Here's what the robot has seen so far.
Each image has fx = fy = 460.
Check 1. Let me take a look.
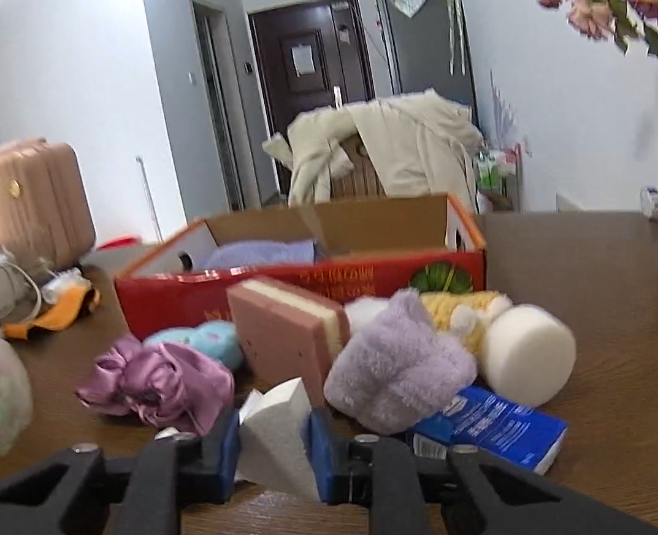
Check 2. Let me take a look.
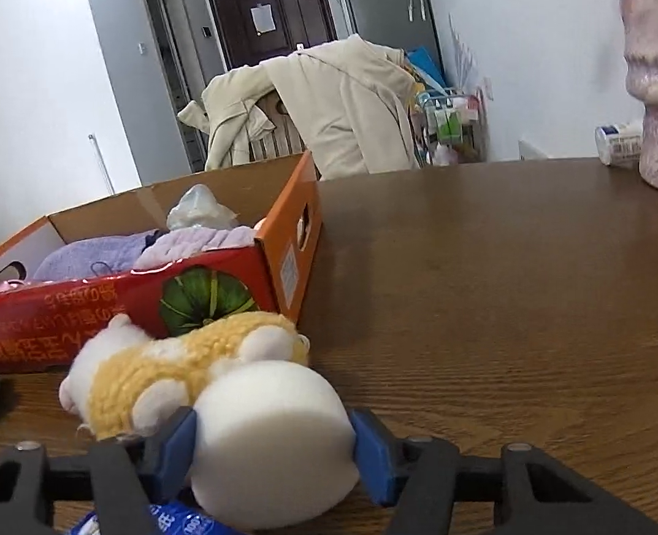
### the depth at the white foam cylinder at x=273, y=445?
Looks like 0.11 meters.

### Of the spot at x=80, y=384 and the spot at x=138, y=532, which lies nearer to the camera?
That would be the spot at x=138, y=532.

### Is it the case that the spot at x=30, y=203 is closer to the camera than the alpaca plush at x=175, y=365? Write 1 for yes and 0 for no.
0

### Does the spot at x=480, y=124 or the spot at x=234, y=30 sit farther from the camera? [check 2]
The spot at x=234, y=30 sits farther back.

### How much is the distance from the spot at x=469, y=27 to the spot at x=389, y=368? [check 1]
2.94 meters

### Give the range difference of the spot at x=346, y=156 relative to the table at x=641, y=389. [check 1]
0.95 meters.

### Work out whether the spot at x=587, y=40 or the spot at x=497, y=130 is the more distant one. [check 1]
The spot at x=497, y=130 is more distant.

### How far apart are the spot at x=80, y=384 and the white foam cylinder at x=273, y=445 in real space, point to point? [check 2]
0.13 meters

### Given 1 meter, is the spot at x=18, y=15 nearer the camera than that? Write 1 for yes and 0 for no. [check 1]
0

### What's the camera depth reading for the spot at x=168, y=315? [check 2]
It's about 0.24 meters away.

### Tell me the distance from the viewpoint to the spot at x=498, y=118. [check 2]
1.53 meters, roughly.

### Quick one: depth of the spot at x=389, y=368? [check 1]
The spot at x=389, y=368 sits about 0.19 meters away.

